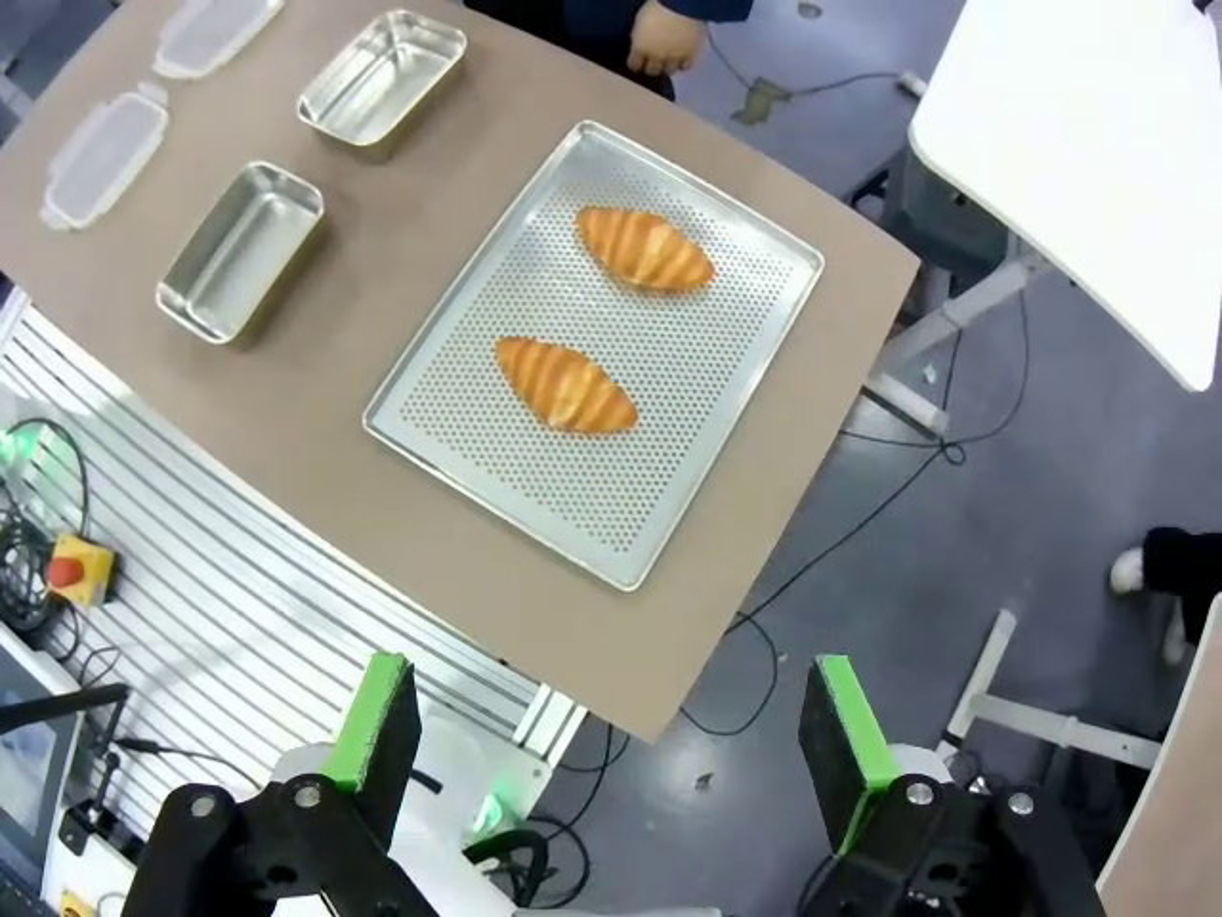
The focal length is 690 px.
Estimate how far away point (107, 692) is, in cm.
61.6
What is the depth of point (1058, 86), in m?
0.790
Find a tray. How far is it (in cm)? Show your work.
Pixel: (631, 478)
Endpoints: (467, 266), (732, 429)
Span in pixels = √((732 − 467)² + (429 − 266)²) = 311 px
Actual span ≈ 31.1 cm
Distance from the camera = focal length × actual span ÷ span in pixels = 690 × 31.1 ÷ 311 = 69.0 cm
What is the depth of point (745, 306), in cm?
68.7
